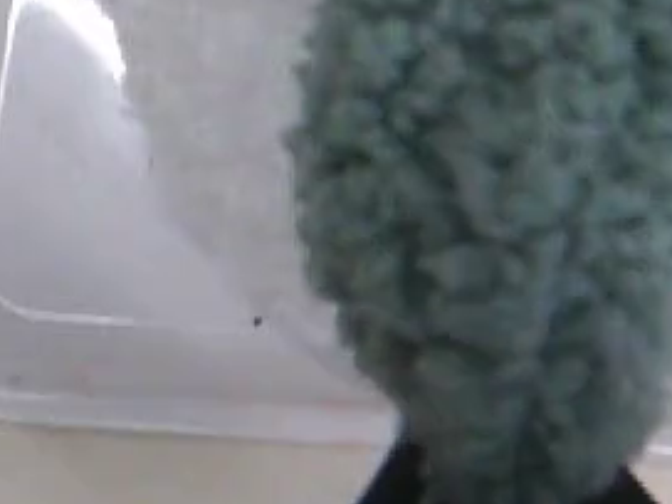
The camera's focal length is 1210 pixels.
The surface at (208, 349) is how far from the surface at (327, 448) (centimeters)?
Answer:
3.2 centimetres
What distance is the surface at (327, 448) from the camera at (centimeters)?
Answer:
25.3 centimetres
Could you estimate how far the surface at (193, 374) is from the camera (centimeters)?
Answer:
25.0 centimetres
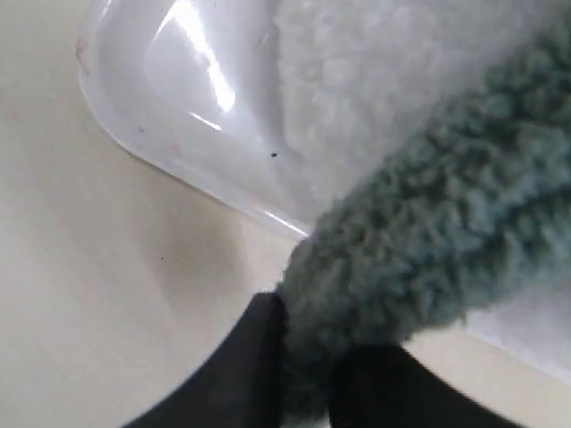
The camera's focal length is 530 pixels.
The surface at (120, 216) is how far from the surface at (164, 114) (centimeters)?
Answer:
3.8 centimetres
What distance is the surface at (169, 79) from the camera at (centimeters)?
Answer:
17.7 centimetres
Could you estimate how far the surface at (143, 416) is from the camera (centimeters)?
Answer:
6.9 centimetres
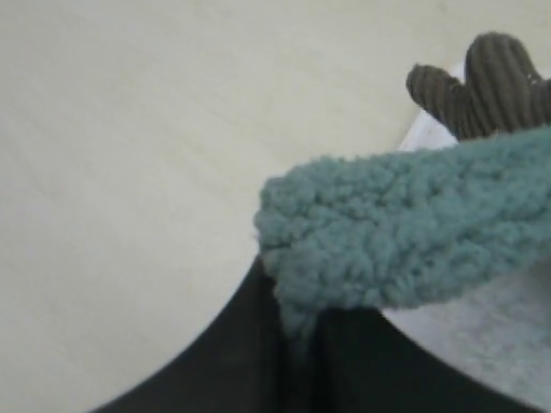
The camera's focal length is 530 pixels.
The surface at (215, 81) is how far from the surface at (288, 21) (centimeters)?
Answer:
6.4 centimetres
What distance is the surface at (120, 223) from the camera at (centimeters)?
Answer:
30.9 centimetres
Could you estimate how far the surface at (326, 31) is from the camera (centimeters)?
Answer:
33.5 centimetres
